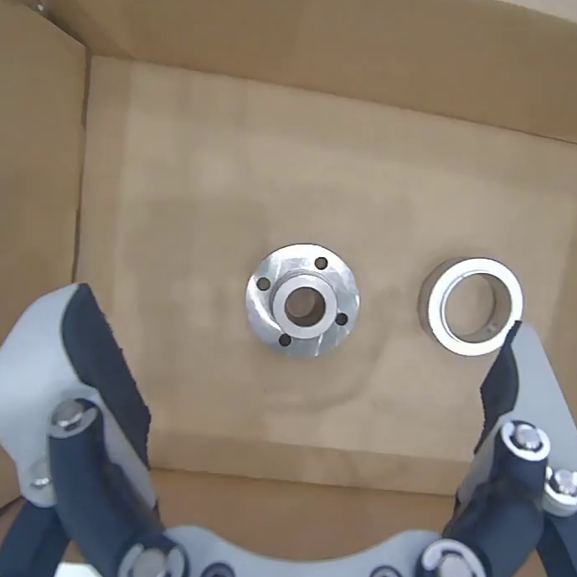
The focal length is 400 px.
**How wide should I open the fingers to get around the silver flanged metal hub seen at (301, 297)?
1) 5.6cm
2) 9.4cm**
1

**Report the depth value at the silver flanged metal hub seen at (301, 297).
1) 20.0cm
2) 108.5cm
3) 61.8cm
4) 35.2cm**
1

